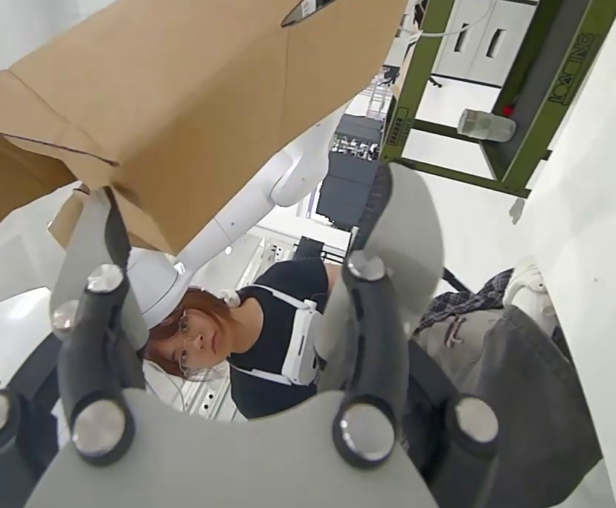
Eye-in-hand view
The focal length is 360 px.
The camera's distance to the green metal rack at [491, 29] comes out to 50.9 in.
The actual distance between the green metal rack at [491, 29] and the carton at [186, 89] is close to 62.7 in.
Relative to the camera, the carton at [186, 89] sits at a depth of 4.2 in.
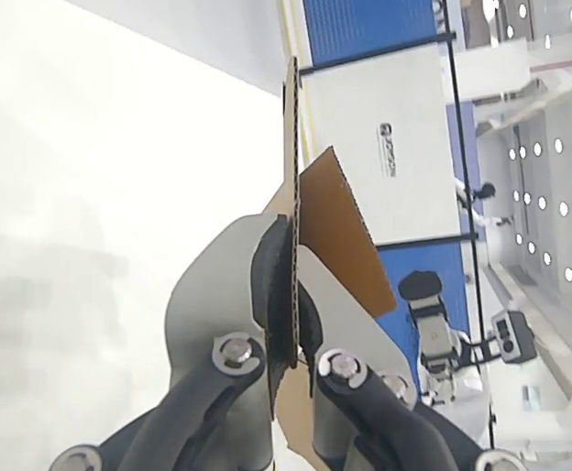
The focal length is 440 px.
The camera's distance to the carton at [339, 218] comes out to 6.4 in.
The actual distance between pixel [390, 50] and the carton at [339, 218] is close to 133.7 in.
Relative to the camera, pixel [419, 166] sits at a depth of 127.5 in.
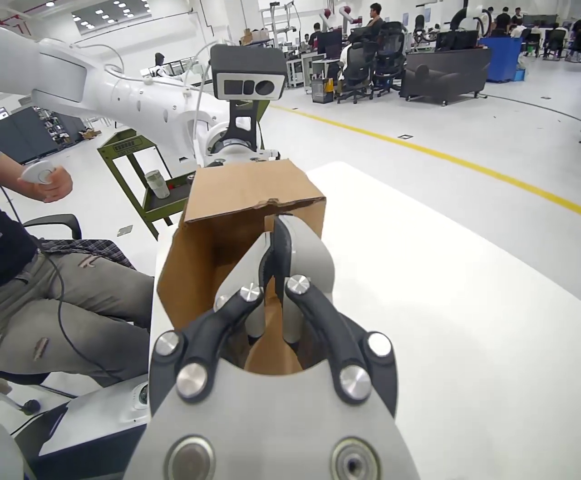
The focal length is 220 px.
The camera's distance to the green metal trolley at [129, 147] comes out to 30.3 in.
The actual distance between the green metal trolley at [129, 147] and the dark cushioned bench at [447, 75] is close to 168.1 in.
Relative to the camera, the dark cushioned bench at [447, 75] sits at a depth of 115.4 in.
